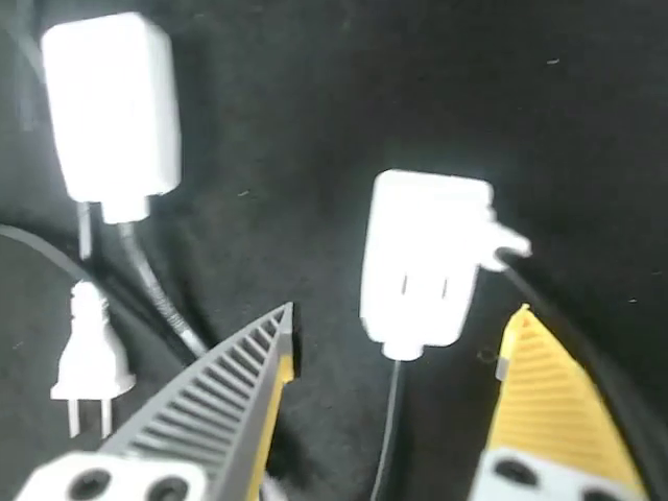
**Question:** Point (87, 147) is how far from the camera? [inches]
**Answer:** I'd say 5.5 inches.

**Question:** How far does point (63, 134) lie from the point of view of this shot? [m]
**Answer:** About 0.141 meters.

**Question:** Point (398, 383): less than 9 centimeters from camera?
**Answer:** No

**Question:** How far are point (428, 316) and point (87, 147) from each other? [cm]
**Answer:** About 11.0 centimeters.

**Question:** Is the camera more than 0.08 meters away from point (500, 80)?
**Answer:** Yes

